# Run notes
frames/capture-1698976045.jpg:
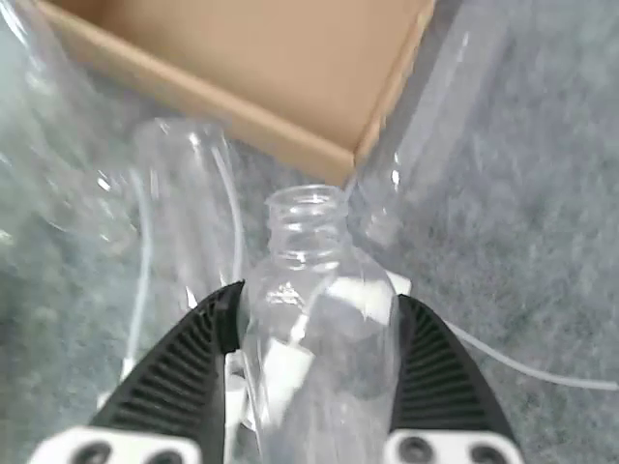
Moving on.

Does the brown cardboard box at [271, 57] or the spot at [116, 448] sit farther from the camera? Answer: The brown cardboard box at [271, 57].
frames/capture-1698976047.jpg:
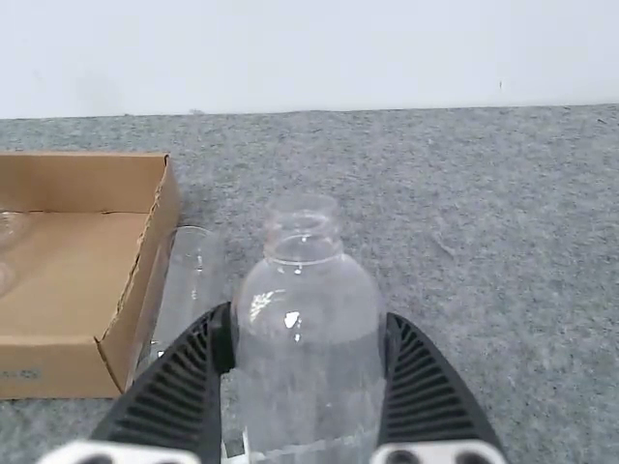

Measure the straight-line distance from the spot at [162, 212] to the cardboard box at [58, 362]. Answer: 11.5 cm.
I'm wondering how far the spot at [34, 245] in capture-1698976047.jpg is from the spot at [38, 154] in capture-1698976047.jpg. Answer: 6.4 cm.
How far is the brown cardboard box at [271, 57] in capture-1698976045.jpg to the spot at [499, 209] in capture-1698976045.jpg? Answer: 14.4 cm.
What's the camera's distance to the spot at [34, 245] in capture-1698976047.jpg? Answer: 31.1 cm.
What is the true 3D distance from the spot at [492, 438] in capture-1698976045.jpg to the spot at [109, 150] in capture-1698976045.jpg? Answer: 21.8 cm.
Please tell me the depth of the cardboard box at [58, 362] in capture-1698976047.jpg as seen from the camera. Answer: 20.1 cm.
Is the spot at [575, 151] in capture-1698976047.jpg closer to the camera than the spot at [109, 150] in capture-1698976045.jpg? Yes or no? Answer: No.
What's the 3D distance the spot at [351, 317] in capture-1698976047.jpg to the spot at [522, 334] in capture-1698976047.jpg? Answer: 20.8 cm.
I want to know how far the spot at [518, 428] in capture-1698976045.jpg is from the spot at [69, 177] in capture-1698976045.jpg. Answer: 25.9 cm.
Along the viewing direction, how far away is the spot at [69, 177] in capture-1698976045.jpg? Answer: 22.5 cm.
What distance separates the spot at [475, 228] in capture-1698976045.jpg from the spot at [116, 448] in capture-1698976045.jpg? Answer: 19.6 cm.
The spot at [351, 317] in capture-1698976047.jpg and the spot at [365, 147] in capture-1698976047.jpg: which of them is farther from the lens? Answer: The spot at [365, 147] in capture-1698976047.jpg.
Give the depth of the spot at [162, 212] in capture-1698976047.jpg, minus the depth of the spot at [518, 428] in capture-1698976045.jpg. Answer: 7.1 cm.
